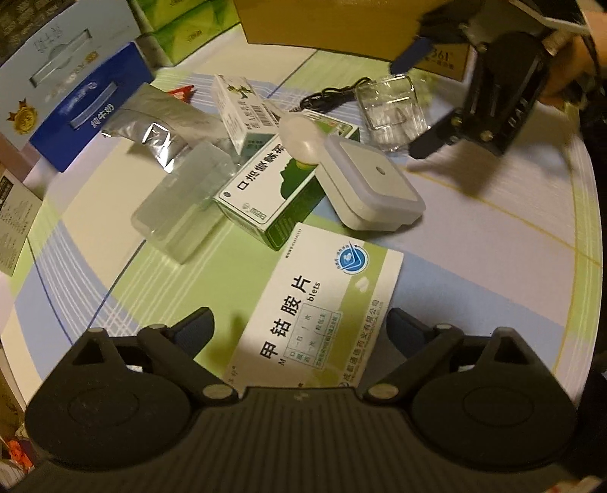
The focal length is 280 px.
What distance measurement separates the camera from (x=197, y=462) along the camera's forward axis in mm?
37

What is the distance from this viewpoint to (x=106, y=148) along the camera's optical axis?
0.320 meters

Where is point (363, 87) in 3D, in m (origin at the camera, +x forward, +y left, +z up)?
(0.236, -0.059, 0.148)

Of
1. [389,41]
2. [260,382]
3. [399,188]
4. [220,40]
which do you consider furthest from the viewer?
[220,40]

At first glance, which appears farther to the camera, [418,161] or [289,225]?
[418,161]

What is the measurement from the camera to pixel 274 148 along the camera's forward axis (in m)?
0.214

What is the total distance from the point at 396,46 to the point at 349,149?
0.226 metres

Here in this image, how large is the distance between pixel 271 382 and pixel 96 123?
1.502 ft

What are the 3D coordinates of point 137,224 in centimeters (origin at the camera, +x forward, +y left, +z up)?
(17.3, 11.4, 1.2)

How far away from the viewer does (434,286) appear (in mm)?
174

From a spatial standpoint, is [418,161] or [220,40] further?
[220,40]

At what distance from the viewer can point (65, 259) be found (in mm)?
241

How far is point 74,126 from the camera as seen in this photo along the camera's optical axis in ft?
1.003

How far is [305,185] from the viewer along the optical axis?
192 millimetres

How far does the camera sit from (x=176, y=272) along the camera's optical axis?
0.699ft

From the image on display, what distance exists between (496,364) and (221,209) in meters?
0.199

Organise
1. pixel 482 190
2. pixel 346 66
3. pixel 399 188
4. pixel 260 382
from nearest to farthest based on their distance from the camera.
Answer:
pixel 260 382 → pixel 399 188 → pixel 482 190 → pixel 346 66

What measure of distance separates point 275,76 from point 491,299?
1.119 feet

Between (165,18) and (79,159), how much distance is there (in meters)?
0.274

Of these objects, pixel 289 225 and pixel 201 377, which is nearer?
pixel 201 377

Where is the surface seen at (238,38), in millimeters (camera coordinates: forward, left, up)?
(404, 114, 366)

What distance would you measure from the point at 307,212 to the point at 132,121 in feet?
0.643

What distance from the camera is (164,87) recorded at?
36.5 centimetres
